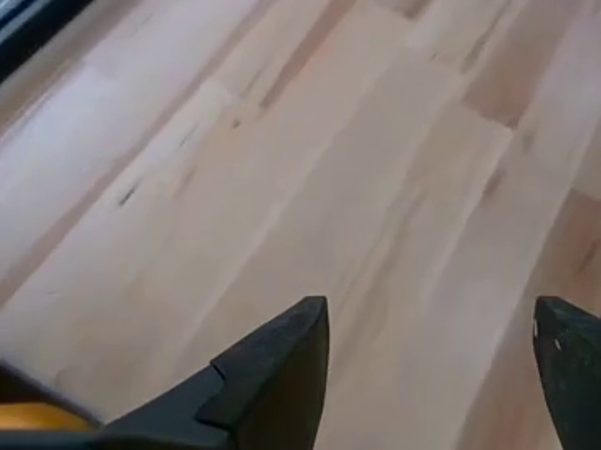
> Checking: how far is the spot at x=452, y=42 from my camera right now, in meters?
The depth is 0.345 m.
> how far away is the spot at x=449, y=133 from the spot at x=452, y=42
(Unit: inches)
2.9 in
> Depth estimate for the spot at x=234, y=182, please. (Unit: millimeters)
The camera is 309 mm from the spot at x=234, y=182.
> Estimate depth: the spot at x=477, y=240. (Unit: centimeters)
Somewhere near 28.6 cm.
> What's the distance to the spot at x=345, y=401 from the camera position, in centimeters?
I'd say 25.7 cm.
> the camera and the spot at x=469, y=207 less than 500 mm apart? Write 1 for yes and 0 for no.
1
